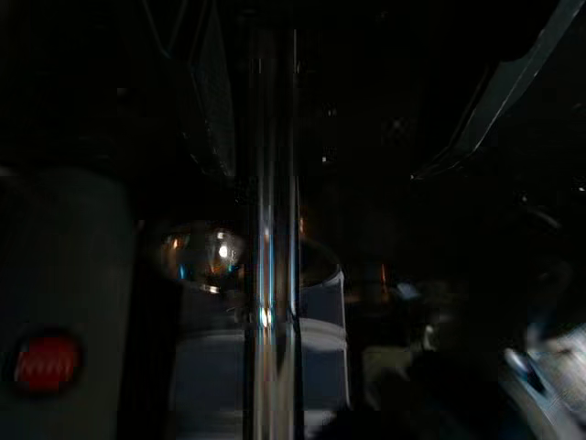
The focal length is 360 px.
Q1. Give me the depth of point (x=79, y=324).
A1. 26.7 centimeters, roughly.

Q2. which is nearer, point (x=110, y=165) or point (x=56, y=372)
A2. Should be point (x=56, y=372).

Q3. What's the z-distance of point (x=87, y=286) from the camera?
A3. The depth is 27.9 centimeters.

Q4. distance from camera to point (x=573, y=123)?
A4. The camera is 24.2 centimeters from point (x=573, y=123).

Q5. Which sits in front relative to the camera, point (x=198, y=153) or point (x=554, y=145)?
A5. That's point (x=198, y=153).

